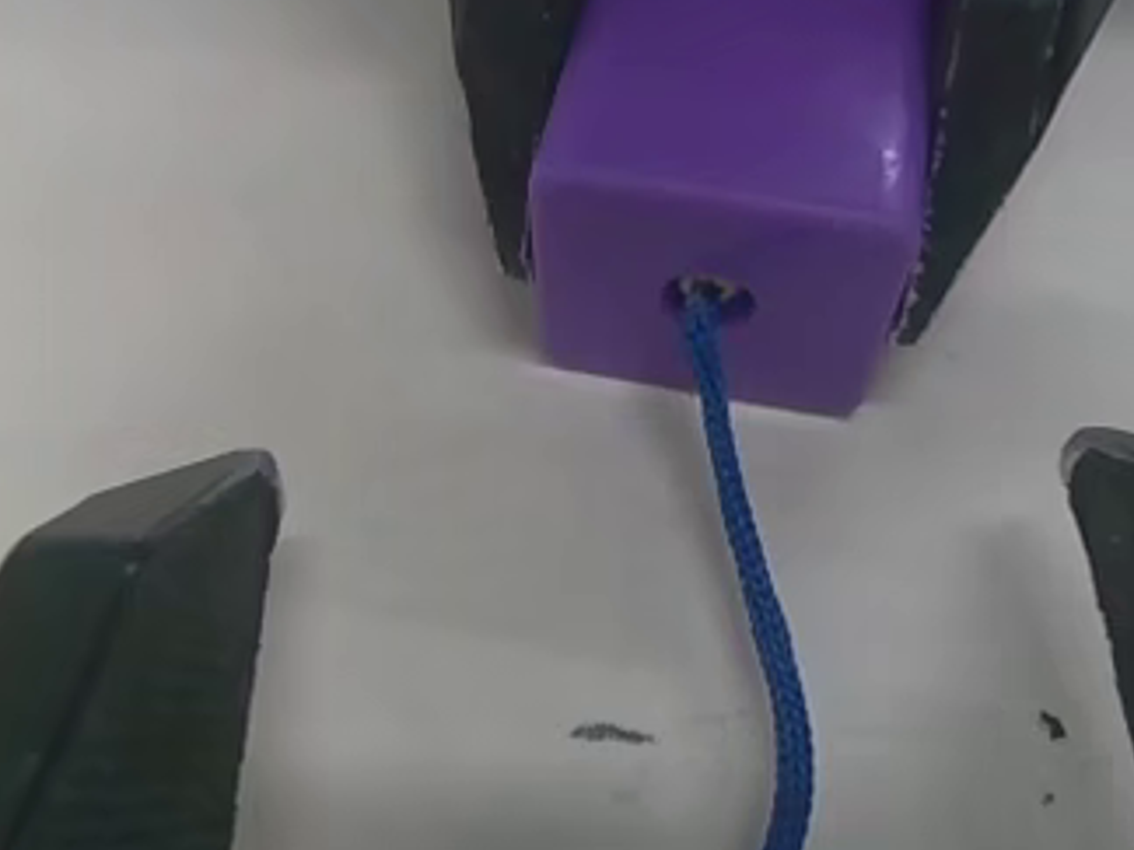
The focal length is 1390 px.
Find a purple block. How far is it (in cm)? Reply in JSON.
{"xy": [736, 134], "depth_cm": 10.4}
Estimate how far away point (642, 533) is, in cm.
11.6
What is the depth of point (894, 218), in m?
0.101
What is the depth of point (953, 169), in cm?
10.7
